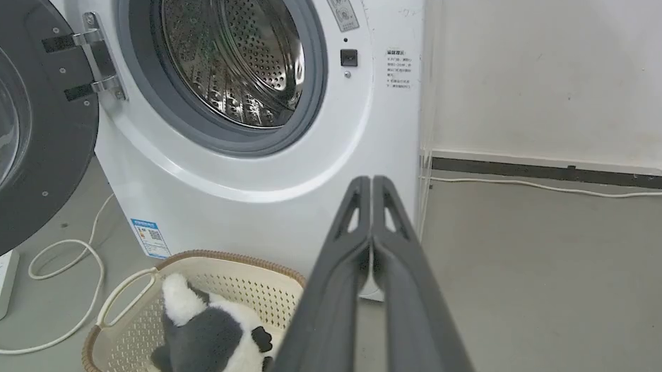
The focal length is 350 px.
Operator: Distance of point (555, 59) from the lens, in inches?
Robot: 31.2 in.
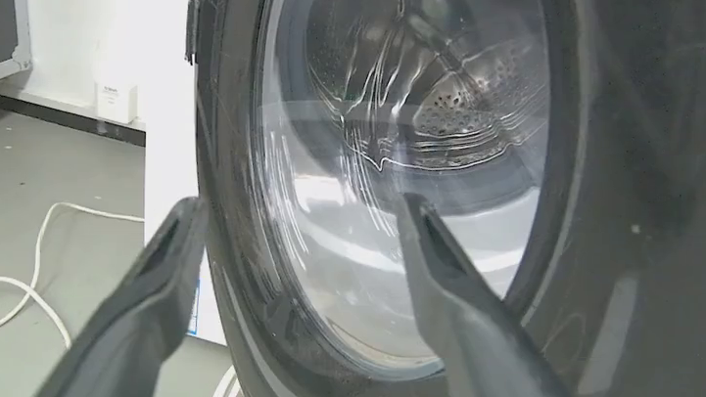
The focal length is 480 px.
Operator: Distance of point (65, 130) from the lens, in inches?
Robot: 46.4 in.
